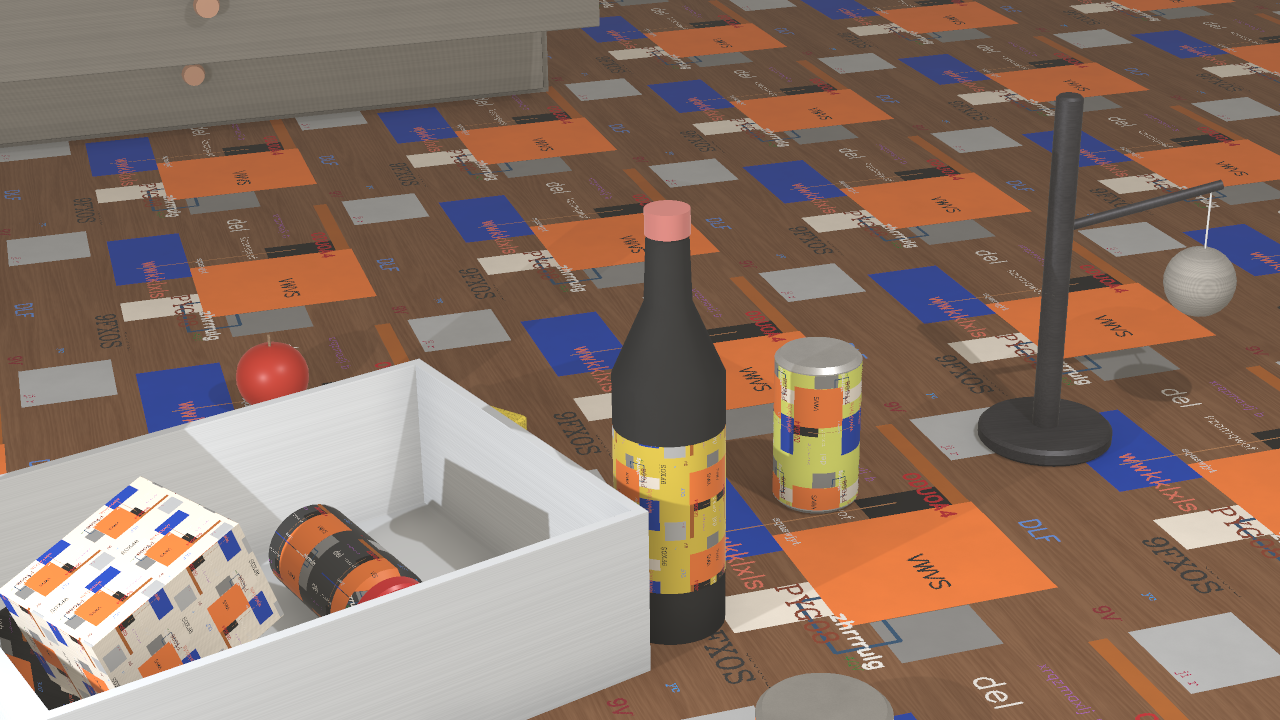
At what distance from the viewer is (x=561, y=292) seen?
1945mm

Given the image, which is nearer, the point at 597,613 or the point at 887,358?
the point at 597,613

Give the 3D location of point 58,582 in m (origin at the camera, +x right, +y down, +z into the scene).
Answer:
(-0.339, 0.130, 1.166)

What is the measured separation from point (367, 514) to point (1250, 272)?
94.5 cm

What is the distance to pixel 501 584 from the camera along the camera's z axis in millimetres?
1233

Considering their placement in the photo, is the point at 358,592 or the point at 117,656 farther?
the point at 358,592

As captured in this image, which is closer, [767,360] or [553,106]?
[767,360]

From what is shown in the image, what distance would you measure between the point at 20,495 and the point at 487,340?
57.5 centimetres

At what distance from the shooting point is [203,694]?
1132 millimetres

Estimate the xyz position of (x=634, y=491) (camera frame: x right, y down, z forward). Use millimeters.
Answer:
(-4, 87, 1322)

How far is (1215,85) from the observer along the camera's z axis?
2.555 m

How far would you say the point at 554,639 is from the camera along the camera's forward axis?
1.273 m

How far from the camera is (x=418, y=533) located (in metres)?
1.502

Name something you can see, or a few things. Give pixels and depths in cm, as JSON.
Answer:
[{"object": "ball", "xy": [1199, 281], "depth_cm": 157.6}, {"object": "can", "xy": [816, 424], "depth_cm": 149.3}]

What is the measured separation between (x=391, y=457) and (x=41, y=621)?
1.328 feet

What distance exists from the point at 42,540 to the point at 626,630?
0.408m

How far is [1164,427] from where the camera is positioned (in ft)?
5.433

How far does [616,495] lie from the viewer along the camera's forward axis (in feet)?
4.279
